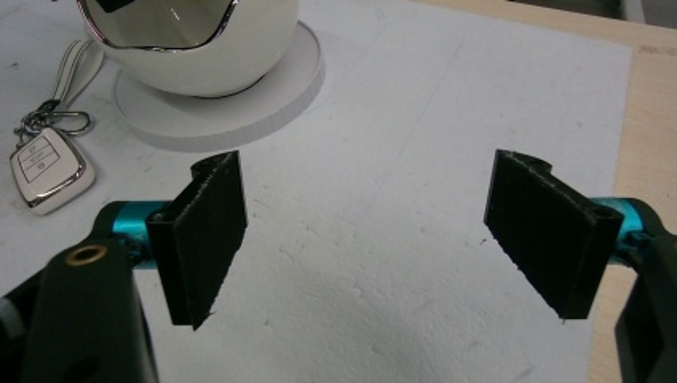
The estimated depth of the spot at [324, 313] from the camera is seventeen centimetres.
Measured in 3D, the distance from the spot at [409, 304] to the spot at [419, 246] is three centimetres.
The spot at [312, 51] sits twenty-eight centimetres from the camera.
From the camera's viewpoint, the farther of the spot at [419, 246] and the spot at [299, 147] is the spot at [299, 147].
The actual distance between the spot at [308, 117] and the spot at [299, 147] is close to three centimetres.
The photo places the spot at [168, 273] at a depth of seven centimetres.
